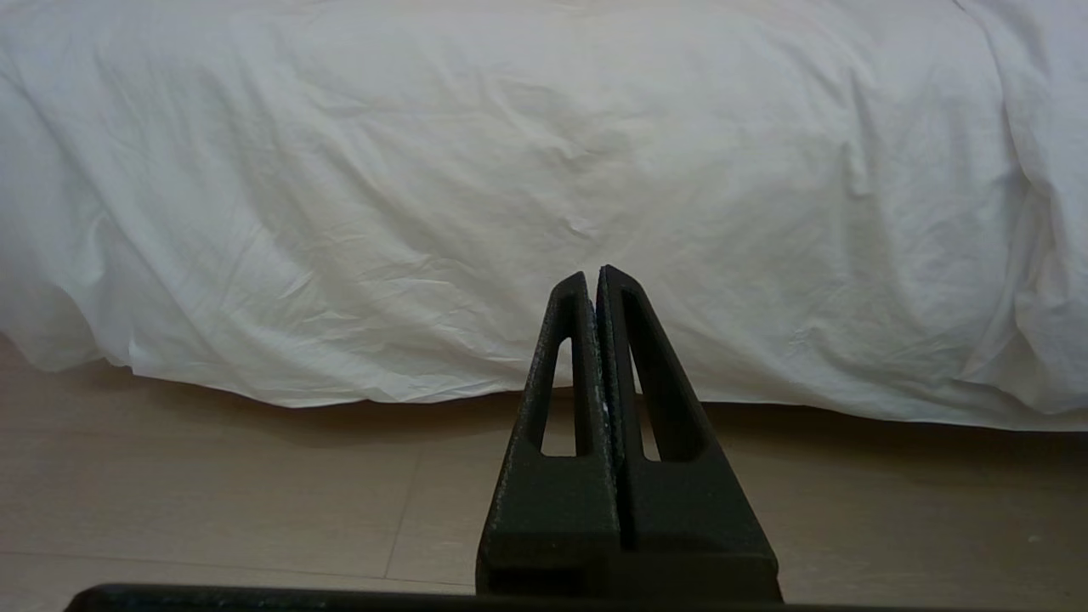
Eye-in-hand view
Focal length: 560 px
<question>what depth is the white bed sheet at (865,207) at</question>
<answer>about 55.5 centimeters</answer>
